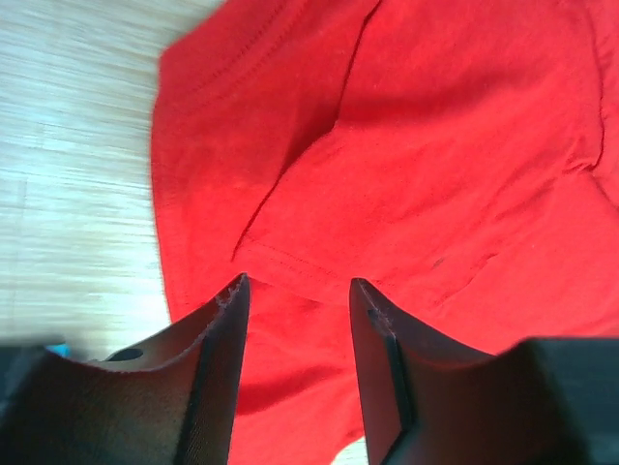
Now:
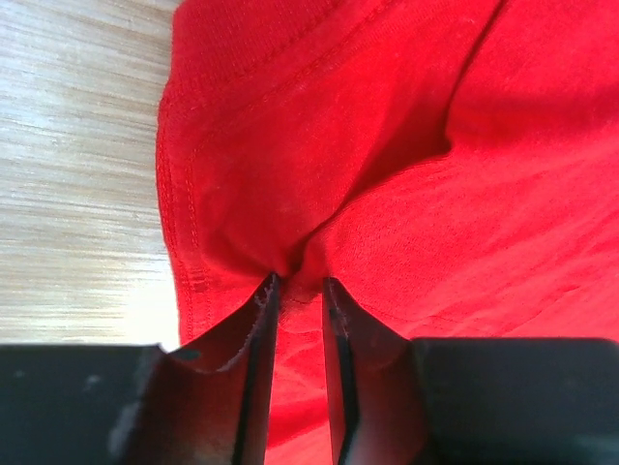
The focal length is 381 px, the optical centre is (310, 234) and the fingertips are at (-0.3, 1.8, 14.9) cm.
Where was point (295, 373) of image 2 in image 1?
[277, 341]
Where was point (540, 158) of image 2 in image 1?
[413, 140]
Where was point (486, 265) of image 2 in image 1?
[407, 231]
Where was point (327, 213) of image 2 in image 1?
[269, 185]
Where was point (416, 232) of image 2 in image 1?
[341, 200]
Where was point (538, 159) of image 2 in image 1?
[412, 141]
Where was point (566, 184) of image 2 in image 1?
[449, 161]
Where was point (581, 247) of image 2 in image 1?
[485, 216]
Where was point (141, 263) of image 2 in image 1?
[142, 229]
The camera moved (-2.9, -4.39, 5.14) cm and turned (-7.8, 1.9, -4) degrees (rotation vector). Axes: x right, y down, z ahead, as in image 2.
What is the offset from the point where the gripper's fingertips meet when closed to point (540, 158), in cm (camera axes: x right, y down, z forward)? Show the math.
Match in image 1: (413, 140)
Lens distortion: small
Corrected for the turn = (413, 140) rotated by (7.8, -1.9, 4) degrees = (412, 91)
Shift in x = 412 - 540 = -128 px
Pixels from centre = 412 - 310 = 102 px
Depth = (focal length * move right - pixels from centre * move ahead) / shift = (381 * (-2.9) - 102 * 5.14) / (-128) = (-1104.9 - 524.28) / (-128) = -1629.18 / (-128) = 12.7 cm
Right of the camera = (x - centre x) * depth / focal length = (540 - 310) * 12.7 / 381 = 7.7 cm
Down from the camera = (y - centre y) * depth / focal length = (158 - 234) * 12.7 / 381 = -2.5 cm
From the fingertips = (right, down, depth) - fingertips = (7.7, -2.5, 12.7) - (-0.3, 1.8, 14.9) = (8.0, -4.3, -2.2) cm
Between the fingers? no
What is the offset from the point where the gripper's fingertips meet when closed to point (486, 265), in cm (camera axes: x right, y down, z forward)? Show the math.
Match in image 1: (407, 231)
Lens distortion: small
Corrected for the turn = (407, 231) rotated by (7.8, -1.9, 4) degrees = (396, 185)
Shift in x = 396 - 486 = -90 px
Pixels from centre = 396 - 310 = 86 px
Depth = (focal length * move right - pixels from centre * move ahead) / shift = (381 * (-2.9) - 86 * 5.14) / (-90) = (-1104.9 - 442.04) / (-90) = -1546.94 / (-90) = 17.2 cm
Right of the camera = (x - centre x) * depth / focal length = (486 - 310) * 17.2 / 381 = 7.9 cm
Down from the camera = (y - centre y) * depth / focal length = (265 - 234) * 17.2 / 381 = 1.4 cm
From the fingertips = (right, down, depth) - fingertips = (7.9, 1.4, 17.2) - (-0.3, 1.8, 14.9) = (8.2, -0.4, 2.3) cm
Between the fingers? no
